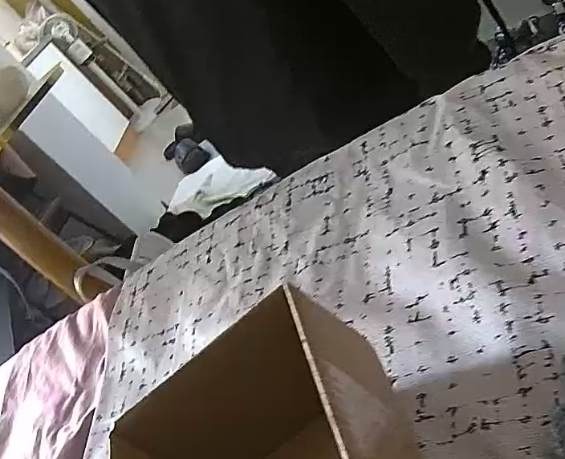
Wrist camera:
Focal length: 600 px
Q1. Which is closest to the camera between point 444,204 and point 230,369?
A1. Point 230,369.

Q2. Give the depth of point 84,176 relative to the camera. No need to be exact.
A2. Around 1781 mm.

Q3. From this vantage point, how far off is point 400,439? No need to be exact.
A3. Around 259 mm.

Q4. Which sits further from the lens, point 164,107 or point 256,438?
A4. Point 164,107.

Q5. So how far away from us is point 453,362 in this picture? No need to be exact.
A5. Around 337 mm.

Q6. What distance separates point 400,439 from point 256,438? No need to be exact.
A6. Around 128 mm.

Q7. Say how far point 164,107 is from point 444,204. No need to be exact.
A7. Around 2909 mm.

